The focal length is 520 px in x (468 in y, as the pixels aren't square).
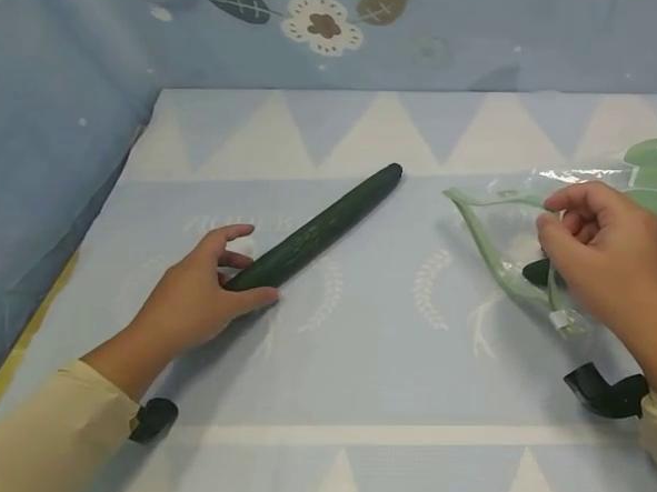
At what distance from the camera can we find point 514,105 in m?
0.62

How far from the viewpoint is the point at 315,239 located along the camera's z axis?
1.851 ft

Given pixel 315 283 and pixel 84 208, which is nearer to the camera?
pixel 315 283

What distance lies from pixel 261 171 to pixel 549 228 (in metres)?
0.40

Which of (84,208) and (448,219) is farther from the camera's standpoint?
(84,208)

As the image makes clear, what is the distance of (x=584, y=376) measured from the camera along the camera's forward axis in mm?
371

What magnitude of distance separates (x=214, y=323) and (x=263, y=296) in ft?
0.23

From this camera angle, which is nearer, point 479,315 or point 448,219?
point 479,315

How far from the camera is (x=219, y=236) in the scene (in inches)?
20.52

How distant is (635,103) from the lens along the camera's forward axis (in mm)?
582

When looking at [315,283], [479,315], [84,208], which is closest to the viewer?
[479,315]

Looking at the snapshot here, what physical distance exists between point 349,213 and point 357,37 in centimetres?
25.0

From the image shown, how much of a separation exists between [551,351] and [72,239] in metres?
0.54

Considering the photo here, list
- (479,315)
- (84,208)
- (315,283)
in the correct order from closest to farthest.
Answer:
1. (479,315)
2. (315,283)
3. (84,208)

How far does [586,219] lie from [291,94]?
493 millimetres

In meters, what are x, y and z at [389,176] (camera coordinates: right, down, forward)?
(0.068, -0.087, 0.594)

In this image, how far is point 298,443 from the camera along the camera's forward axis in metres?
0.48

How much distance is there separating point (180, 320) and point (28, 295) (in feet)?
0.87

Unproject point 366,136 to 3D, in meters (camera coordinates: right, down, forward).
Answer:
(0.045, -0.150, 0.648)

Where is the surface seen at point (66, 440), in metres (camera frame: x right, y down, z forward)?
(-0.160, 0.136, 0.396)

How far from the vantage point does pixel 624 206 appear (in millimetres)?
314

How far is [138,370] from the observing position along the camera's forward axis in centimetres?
43.5

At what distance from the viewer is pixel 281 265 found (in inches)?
21.82
